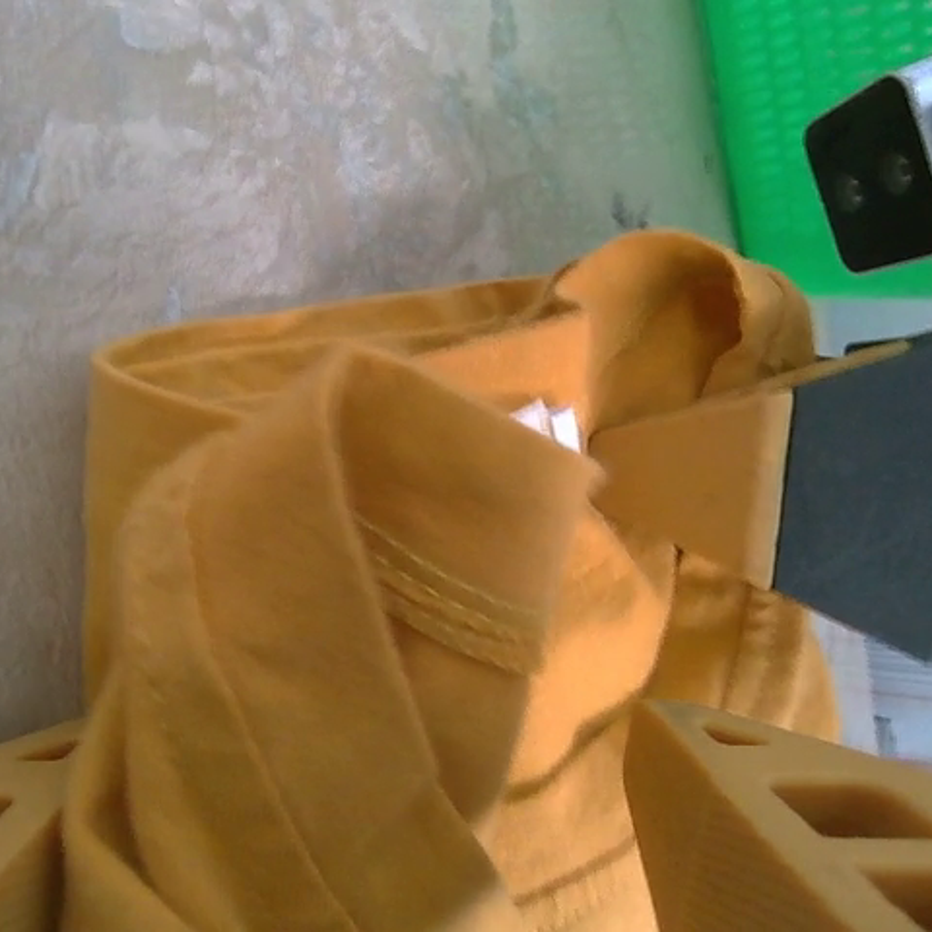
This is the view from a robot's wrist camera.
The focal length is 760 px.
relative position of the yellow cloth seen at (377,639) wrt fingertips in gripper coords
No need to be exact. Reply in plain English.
0 cm to the left, 3 cm up and 1 cm back to reach the yellow cloth.
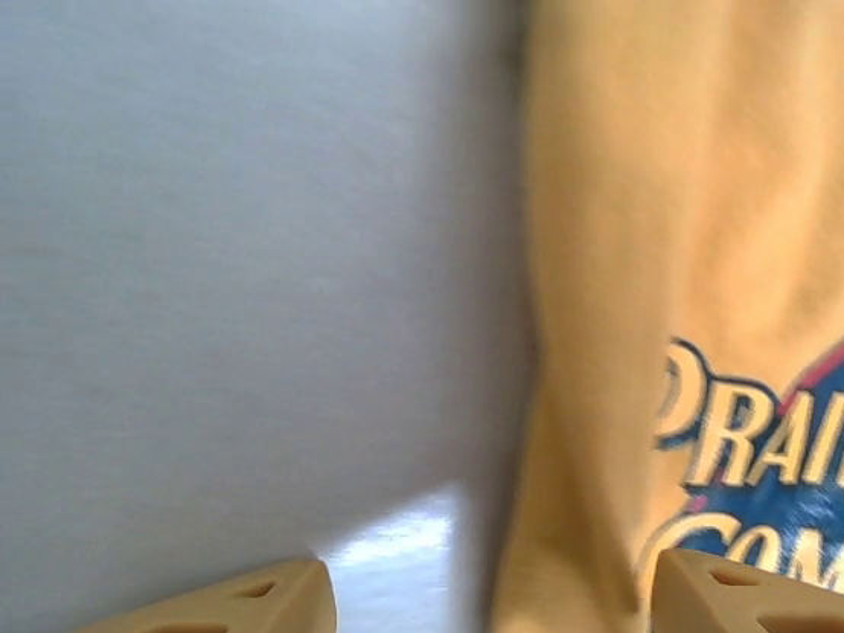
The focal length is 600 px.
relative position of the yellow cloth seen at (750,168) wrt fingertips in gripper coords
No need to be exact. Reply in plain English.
5 cm to the right, 6 cm up and 4 cm forward to reach the yellow cloth.
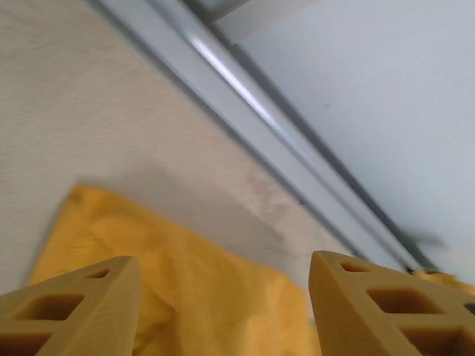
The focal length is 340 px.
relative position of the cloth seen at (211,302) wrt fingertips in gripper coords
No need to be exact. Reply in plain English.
1 cm to the left, 8 cm down and 6 cm forward to reach the cloth seen at (211,302).
